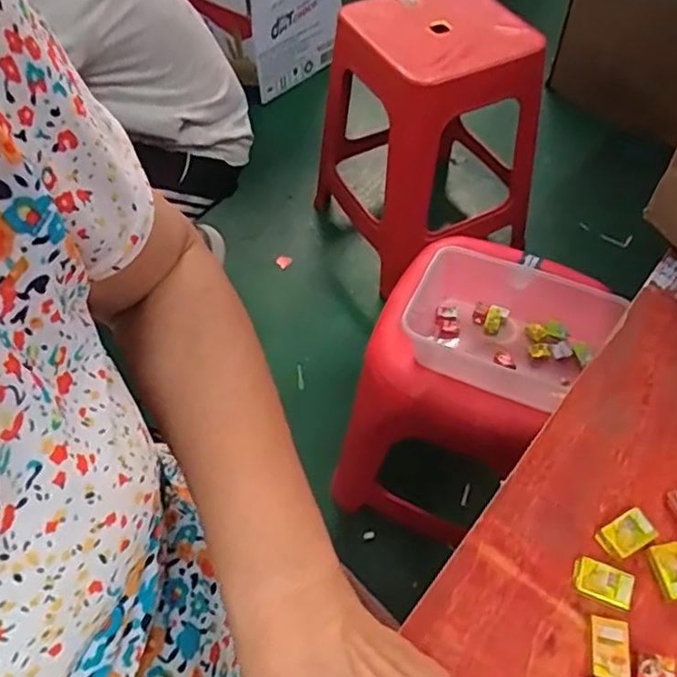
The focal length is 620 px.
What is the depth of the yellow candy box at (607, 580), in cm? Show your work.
Edges: (573, 570), (633, 594)
Physical size ~ 3.1 cm
Size in pixels = sqrt((633 - 573)**2 + (594 - 570)**2) = 65 px
Distance = focal length * physical size / size in pixels = 620 * 3.1 / 65 = 29.6 cm
